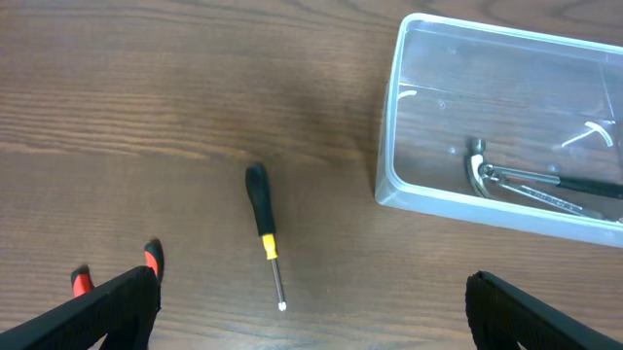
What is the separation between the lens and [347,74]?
0.400 m

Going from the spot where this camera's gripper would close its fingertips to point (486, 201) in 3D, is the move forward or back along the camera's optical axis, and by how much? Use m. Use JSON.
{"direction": "forward", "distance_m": 0.156}

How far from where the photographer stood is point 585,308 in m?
0.319

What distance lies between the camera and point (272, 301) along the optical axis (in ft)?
1.015

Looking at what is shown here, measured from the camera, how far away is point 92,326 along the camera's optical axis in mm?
69

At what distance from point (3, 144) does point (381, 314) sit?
1.475ft

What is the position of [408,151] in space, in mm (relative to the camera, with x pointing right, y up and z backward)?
(109, 28, -365)

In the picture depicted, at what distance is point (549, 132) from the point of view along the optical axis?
1.251 ft

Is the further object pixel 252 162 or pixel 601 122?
pixel 601 122

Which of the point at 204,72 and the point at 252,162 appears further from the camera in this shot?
the point at 204,72

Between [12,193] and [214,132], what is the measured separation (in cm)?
22.0

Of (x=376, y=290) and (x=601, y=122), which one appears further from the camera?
(x=601, y=122)

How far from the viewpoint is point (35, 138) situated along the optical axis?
35.5 cm

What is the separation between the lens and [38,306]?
29.9 centimetres

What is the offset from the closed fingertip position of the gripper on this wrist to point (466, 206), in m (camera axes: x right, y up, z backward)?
(0.130, 0.008, -0.170)

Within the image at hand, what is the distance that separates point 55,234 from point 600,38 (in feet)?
2.372

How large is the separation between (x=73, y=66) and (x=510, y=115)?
54.3cm

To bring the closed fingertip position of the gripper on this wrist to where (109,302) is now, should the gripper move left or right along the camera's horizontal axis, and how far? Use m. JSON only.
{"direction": "left", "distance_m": 0.047}

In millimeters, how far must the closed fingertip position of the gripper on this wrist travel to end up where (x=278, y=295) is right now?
233

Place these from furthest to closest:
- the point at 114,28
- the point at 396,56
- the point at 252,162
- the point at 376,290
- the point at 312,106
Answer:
the point at 114,28 > the point at 312,106 > the point at 252,162 > the point at 376,290 > the point at 396,56

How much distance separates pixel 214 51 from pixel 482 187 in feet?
1.191

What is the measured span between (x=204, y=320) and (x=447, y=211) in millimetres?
257

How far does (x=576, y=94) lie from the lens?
1.255 feet

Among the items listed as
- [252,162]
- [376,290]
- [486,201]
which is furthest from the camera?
[252,162]

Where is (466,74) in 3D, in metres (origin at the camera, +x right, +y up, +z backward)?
(0.183, 0.121, -0.374)

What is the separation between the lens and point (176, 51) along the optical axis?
402mm

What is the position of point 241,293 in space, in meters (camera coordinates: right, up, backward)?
(-0.071, -0.116, -0.311)
